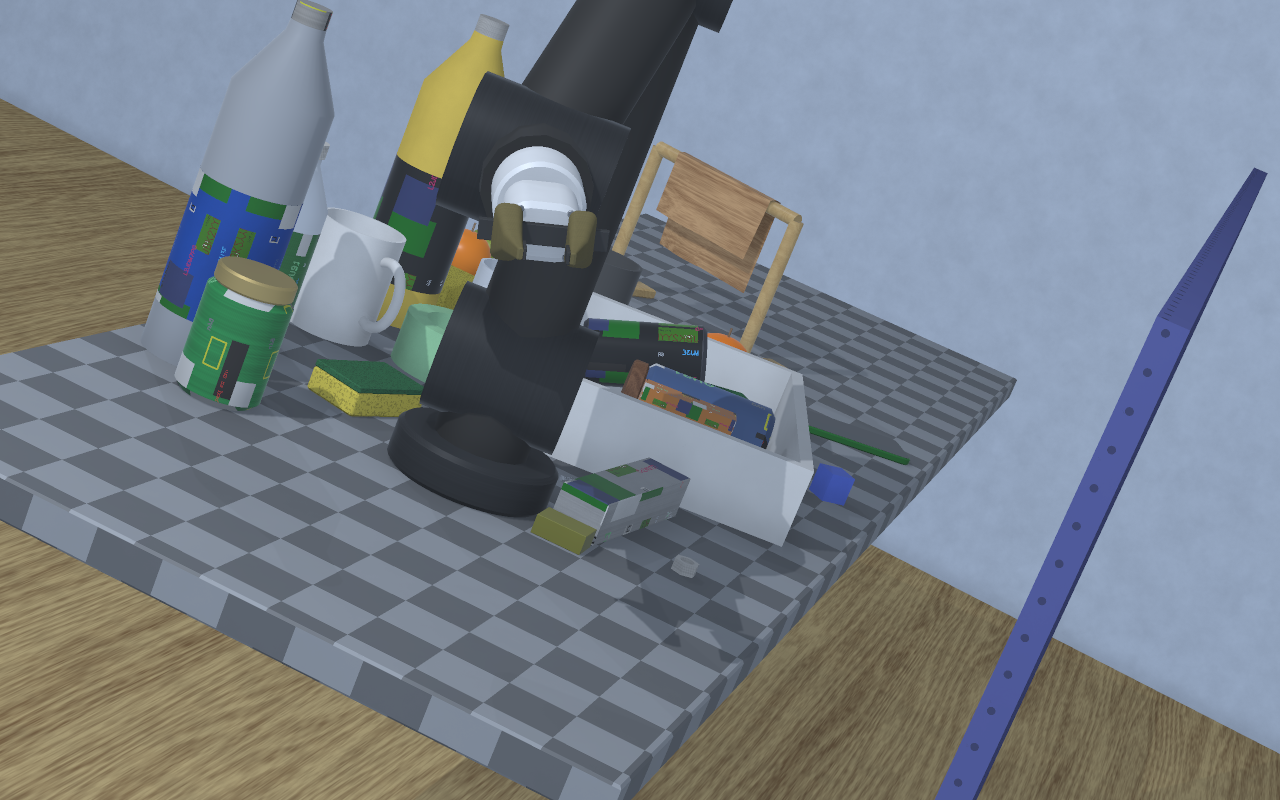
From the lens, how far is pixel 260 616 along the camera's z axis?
150.2cm

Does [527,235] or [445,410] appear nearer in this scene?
[527,235]

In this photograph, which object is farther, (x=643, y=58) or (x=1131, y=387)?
(x=643, y=58)

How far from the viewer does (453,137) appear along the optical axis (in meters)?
2.235

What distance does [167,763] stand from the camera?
9.077 ft

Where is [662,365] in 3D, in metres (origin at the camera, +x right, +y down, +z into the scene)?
(0.022, -0.034, 2.271)

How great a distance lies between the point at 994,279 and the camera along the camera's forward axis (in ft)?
15.513

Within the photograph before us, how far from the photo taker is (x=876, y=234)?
481.9 cm

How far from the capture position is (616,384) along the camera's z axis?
2289 mm

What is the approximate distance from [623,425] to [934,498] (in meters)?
2.831

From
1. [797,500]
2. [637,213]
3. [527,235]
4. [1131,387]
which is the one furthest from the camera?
[637,213]

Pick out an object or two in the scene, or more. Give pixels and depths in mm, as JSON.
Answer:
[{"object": "nut", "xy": [685, 566], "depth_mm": 1890}, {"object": "phone", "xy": [856, 438], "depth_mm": 2556}]

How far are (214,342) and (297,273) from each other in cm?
21.1

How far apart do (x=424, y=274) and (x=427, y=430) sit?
426mm

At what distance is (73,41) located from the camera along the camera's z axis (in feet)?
18.286

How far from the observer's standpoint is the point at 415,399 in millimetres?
2010

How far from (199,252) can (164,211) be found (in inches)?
135.79

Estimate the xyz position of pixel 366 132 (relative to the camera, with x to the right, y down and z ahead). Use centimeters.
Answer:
(-61.9, -60.6, 527.7)
